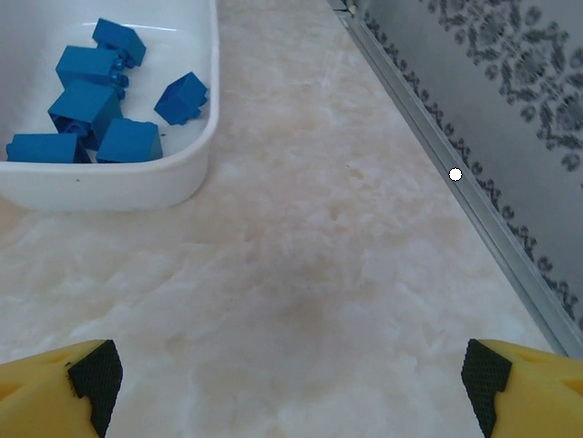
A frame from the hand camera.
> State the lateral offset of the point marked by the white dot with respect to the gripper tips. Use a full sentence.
Laterally, the point marked by the white dot lies away from the gripper tips by 6.6 in to the right.
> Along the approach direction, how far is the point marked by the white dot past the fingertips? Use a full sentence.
The forward offset of the point marked by the white dot from the gripper's fingertips along the tool axis is 10.9 in.
